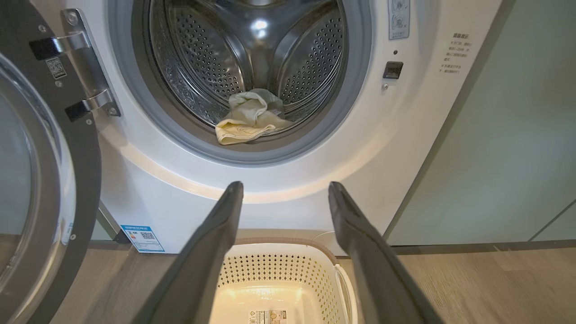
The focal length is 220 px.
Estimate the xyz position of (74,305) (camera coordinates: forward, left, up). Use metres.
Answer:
(0.476, 0.487, -0.341)

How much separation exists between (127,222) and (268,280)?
0.343m

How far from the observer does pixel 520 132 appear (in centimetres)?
33.6

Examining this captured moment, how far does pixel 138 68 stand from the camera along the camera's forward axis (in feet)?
0.951

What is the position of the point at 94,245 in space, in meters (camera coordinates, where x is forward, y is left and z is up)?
(0.594, 0.534, -0.244)

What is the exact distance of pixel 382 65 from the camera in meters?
0.290

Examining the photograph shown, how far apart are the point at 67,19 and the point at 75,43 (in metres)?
0.029

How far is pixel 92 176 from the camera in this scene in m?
0.296

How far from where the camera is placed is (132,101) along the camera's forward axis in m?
0.319

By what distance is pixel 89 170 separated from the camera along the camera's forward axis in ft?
0.956

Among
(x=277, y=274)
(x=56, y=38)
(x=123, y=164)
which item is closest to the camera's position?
(x=56, y=38)

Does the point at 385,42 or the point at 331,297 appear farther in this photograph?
the point at 331,297

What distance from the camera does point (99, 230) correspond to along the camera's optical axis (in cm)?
48.1

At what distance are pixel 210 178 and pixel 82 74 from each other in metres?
0.238

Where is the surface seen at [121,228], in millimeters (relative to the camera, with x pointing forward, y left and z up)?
(489, 373, -162)

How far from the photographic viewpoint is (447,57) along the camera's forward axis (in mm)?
265

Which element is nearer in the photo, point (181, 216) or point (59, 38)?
point (59, 38)

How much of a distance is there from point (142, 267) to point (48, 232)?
41.5 cm

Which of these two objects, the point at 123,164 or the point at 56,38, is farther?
the point at 123,164

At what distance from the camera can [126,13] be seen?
9.72 inches

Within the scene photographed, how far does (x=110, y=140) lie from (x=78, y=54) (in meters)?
0.133

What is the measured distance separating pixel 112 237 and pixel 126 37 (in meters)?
0.466

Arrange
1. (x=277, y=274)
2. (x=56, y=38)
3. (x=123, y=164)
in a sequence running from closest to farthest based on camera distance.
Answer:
(x=56, y=38)
(x=123, y=164)
(x=277, y=274)
